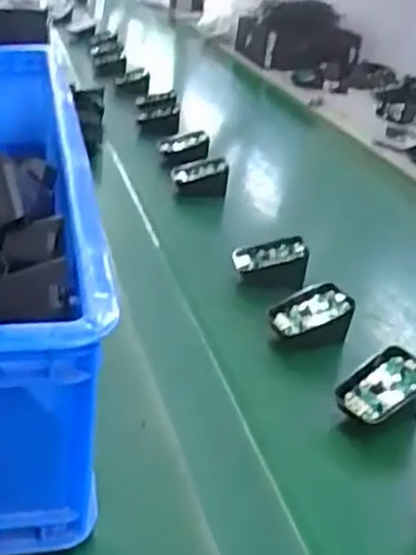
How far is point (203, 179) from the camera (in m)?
0.897
